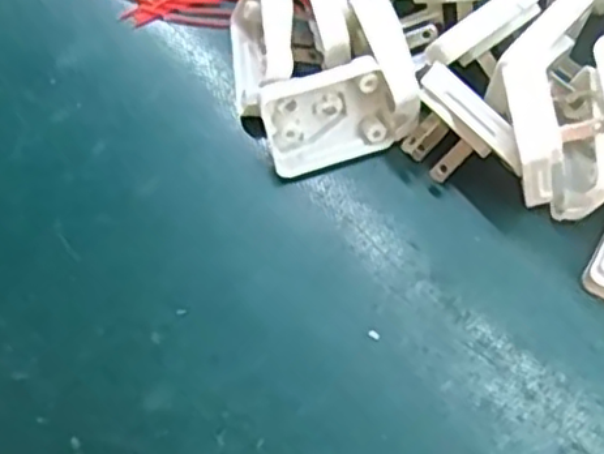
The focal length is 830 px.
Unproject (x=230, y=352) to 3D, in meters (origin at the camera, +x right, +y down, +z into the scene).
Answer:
(-0.026, 0.046, 0.301)

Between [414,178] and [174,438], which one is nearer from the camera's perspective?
[174,438]

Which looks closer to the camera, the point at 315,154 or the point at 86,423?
the point at 86,423

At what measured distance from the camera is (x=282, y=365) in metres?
0.30

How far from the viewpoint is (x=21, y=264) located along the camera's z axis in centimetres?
31.4

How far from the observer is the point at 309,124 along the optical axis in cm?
32.1

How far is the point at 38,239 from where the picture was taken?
31.7 centimetres

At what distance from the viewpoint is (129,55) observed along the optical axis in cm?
35.2

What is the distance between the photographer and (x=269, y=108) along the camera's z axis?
30.9cm

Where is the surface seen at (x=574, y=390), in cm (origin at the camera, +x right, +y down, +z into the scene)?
(9.6, 5.8, 28.9)

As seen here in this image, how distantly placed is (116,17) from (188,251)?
11.5 cm

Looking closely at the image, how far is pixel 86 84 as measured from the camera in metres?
0.34

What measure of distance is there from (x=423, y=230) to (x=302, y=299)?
53 millimetres

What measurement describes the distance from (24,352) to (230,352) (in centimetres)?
7.5

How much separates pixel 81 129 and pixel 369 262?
0.421 ft

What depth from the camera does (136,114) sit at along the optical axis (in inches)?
13.32

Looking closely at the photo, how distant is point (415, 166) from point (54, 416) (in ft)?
0.53

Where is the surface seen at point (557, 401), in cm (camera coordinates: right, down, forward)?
(9.0, 6.1, 28.8)

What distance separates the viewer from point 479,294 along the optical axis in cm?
30.3

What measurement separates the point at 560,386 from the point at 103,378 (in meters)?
0.16

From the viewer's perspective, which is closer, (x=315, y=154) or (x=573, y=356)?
(x=573, y=356)
